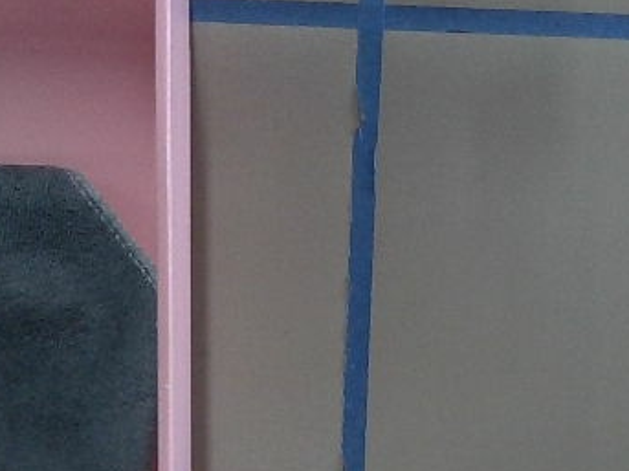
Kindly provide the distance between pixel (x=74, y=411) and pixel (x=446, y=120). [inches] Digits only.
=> 7.4
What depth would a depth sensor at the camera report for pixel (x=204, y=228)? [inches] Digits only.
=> 13.6
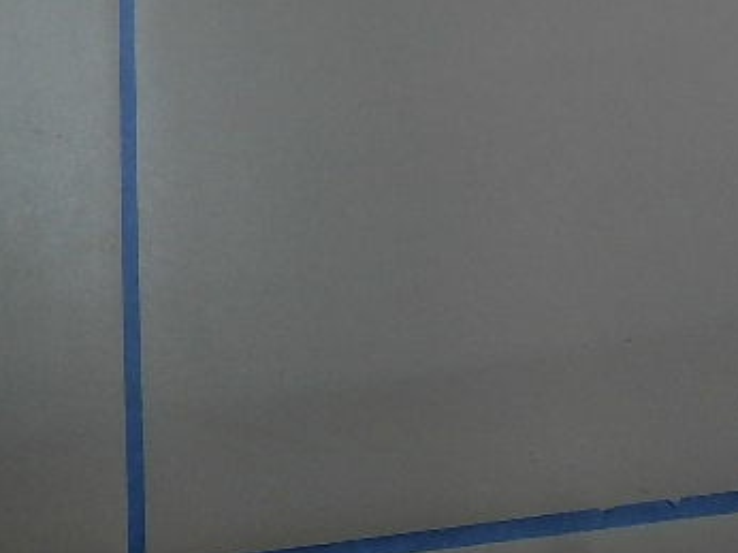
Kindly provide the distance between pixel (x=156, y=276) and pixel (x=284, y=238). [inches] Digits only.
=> 2.9
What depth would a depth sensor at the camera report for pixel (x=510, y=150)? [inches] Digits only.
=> 20.0
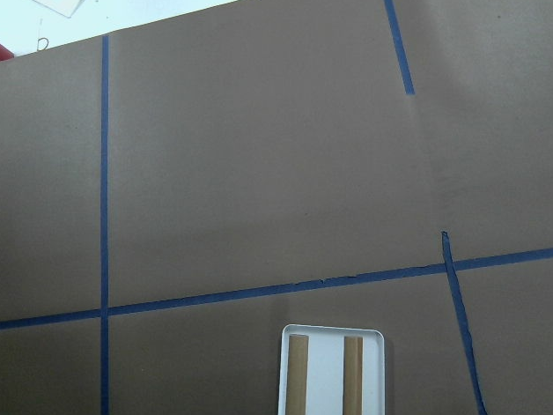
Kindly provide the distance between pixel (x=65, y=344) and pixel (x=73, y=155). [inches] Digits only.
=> 9.7
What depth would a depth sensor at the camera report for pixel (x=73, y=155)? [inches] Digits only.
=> 22.0
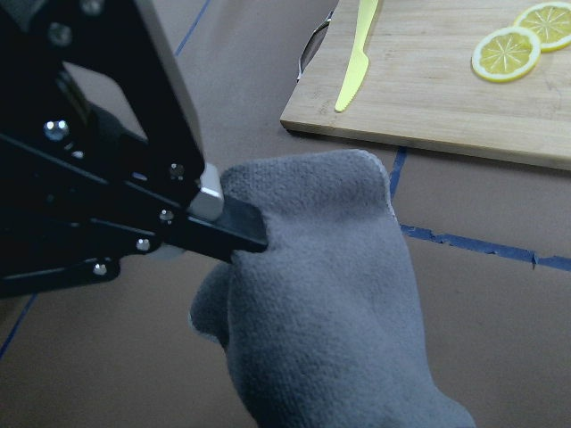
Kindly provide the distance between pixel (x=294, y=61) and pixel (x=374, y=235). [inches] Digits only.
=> 15.5
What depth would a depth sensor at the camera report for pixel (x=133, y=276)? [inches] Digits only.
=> 18.8
